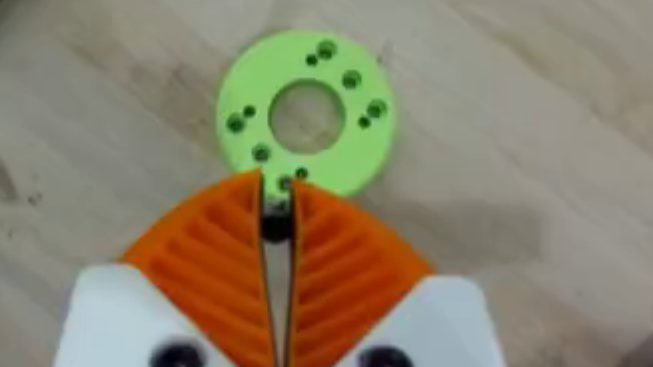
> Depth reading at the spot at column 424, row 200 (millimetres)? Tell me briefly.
Approximately 383 mm.
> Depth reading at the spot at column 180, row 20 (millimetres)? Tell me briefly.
Approximately 369 mm.
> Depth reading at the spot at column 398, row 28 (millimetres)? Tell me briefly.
Approximately 383 mm.
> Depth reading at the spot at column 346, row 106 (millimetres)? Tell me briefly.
Approximately 363 mm.
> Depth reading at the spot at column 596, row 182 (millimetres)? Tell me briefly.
Approximately 394 mm.
